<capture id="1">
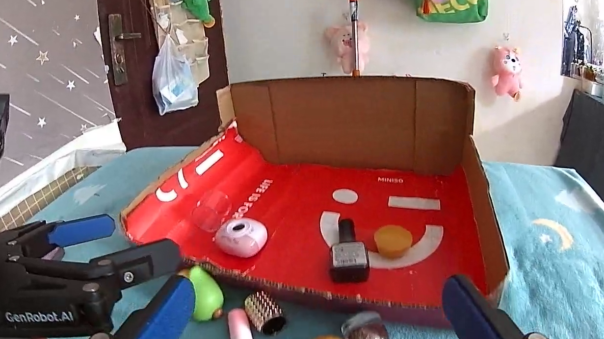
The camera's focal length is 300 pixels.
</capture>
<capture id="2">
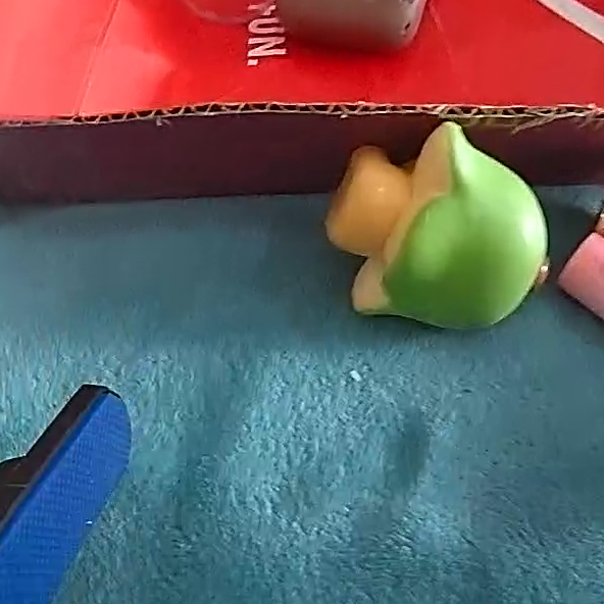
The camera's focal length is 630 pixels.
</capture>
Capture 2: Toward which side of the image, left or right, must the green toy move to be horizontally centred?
left
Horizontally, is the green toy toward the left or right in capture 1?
left
